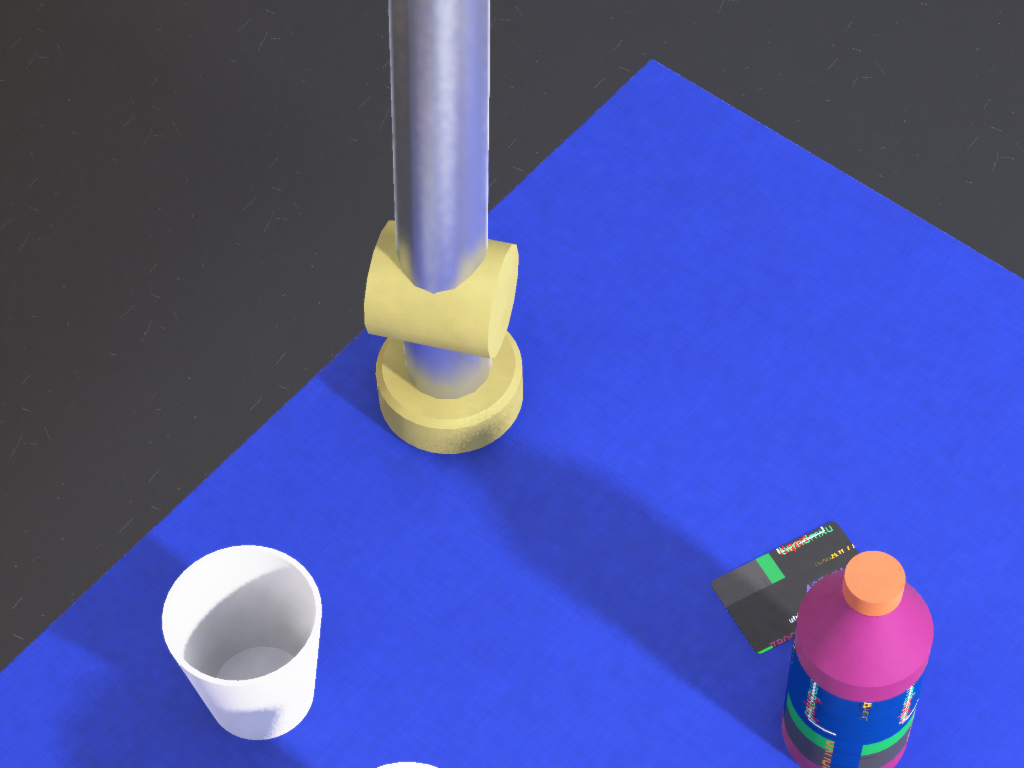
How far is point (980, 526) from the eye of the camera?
4.525 ft

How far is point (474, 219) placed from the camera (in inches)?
50.66

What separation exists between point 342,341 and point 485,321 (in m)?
1.19

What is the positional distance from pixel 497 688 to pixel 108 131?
1.48 metres

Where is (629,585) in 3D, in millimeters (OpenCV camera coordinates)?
(68, 116, 1363)

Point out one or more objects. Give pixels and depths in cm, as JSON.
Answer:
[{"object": "cup", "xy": [247, 637], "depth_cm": 133.4}, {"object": "card", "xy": [781, 584], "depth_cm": 136.0}]

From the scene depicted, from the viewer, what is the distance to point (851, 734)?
48.73 inches

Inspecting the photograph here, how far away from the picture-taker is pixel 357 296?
2526mm

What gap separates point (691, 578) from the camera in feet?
4.48

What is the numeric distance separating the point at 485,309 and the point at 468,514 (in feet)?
0.47

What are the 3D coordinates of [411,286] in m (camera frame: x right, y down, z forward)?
(-0.056, -0.054, 1.319)

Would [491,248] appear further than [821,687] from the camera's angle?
Yes

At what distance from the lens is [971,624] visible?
134.3 cm

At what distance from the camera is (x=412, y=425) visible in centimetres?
139.7

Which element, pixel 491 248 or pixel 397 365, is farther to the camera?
pixel 397 365

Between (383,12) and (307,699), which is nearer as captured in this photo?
(307,699)

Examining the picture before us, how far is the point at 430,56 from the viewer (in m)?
1.19

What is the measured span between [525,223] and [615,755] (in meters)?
0.38
